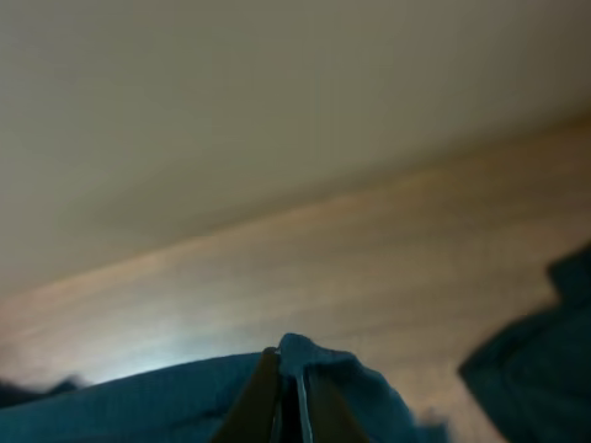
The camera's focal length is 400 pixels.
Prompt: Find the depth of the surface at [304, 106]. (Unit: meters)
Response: 0.494

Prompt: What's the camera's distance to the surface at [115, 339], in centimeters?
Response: 66.7

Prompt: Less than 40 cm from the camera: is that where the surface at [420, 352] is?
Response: Nope

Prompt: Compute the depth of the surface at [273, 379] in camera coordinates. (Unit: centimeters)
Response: 7.3

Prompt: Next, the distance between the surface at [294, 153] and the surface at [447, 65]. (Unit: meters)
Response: 0.221

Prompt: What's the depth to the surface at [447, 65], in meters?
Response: 0.472

